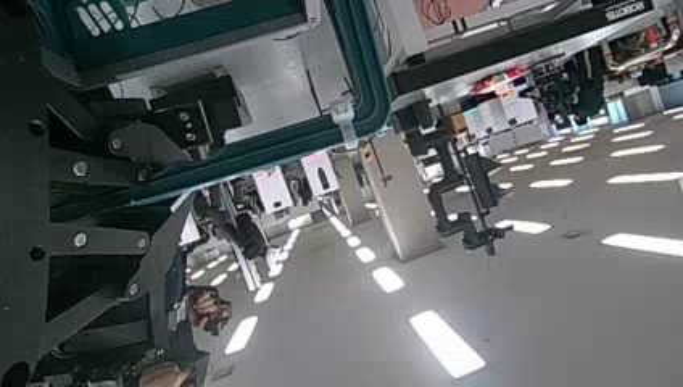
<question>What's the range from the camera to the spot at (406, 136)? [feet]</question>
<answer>Roughly 6 ft.</answer>
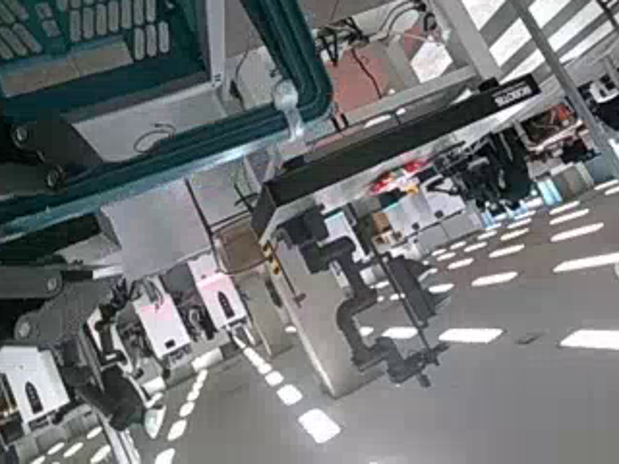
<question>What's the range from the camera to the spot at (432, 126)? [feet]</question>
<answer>Roughly 5 ft.</answer>
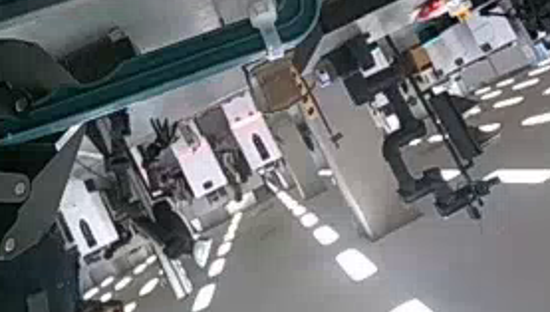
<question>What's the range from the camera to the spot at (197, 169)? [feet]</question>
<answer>Roughly 20 ft.</answer>
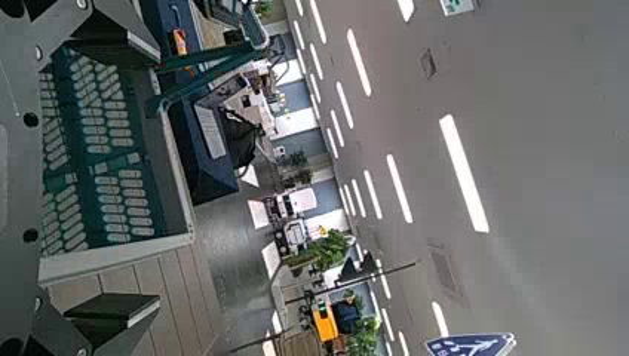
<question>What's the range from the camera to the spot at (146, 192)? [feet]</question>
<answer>Roughly 1 ft.</answer>
